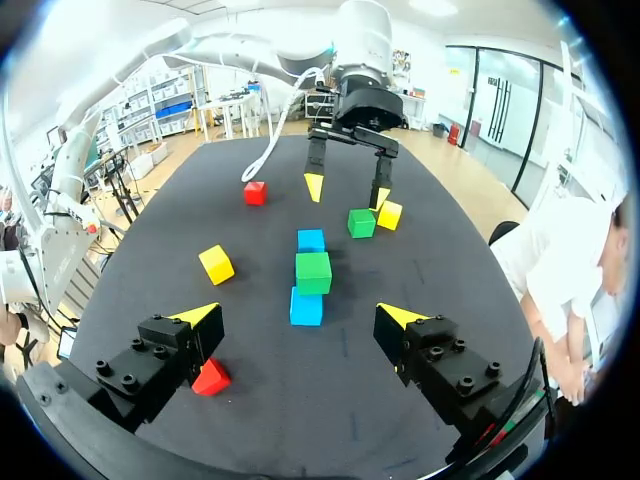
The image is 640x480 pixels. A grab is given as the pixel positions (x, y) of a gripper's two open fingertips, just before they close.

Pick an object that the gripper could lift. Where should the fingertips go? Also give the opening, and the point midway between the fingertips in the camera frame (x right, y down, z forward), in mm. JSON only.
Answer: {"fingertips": [[242, 197], [271, 197]], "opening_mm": 53, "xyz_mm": [-86, -62, 358]}

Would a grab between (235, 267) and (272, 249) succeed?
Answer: No

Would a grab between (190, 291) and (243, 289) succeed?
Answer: No

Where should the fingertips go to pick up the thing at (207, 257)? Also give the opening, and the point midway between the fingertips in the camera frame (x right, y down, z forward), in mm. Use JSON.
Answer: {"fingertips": [[201, 279], [236, 259]], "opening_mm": 52, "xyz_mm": [-108, 45, 243]}

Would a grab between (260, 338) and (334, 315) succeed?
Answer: No

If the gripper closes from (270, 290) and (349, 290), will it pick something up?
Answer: Yes

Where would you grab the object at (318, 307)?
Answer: [[281, 290], [340, 292]]

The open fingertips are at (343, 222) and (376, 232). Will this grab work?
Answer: Yes

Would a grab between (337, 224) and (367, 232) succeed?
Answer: No

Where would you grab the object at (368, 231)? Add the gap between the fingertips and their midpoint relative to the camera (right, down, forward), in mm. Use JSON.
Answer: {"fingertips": [[343, 228], [376, 226]], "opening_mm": 53, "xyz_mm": [79, -7, 301]}

